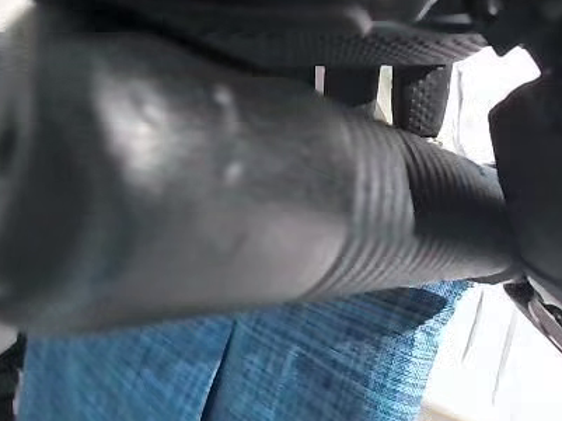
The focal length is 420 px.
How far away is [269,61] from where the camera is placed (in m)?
0.071

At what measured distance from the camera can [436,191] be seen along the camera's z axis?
0.064 meters

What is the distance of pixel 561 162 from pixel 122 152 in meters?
0.058

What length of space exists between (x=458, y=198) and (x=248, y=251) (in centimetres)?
3.7

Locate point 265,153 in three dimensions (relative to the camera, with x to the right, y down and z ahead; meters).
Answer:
(-0.002, -0.006, 0.048)

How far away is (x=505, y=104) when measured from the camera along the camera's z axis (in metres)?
0.067

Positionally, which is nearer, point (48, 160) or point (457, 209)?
point (48, 160)

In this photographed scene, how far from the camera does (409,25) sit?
6.4 cm

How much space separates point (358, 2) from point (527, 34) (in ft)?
0.083

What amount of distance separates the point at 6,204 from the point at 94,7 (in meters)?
0.023

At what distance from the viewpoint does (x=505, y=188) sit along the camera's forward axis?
0.226 ft

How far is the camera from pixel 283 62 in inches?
2.88

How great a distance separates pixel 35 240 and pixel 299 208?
2.7 centimetres

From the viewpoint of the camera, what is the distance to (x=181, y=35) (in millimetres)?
57

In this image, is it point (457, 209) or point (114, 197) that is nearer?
point (114, 197)

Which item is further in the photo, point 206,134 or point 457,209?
point 457,209

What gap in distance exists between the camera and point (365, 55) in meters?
0.074

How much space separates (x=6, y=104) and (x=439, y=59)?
65 millimetres

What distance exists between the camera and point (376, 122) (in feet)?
0.211

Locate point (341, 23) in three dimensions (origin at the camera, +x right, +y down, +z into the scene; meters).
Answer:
(0.009, -0.027, 0.061)

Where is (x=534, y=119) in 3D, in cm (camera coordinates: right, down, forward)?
(3.8, -1.3, 6.0)
